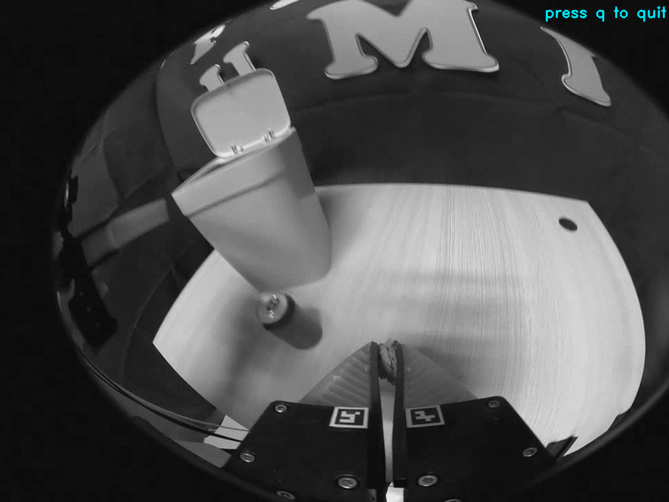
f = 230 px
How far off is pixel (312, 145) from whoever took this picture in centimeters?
50.7
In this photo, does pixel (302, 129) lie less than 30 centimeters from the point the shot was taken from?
no
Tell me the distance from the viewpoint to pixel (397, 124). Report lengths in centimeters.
42.2
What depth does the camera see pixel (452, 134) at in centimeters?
40.2
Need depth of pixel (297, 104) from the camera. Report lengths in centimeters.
41.2
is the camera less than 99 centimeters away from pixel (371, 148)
yes
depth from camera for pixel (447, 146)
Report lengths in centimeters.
43.2
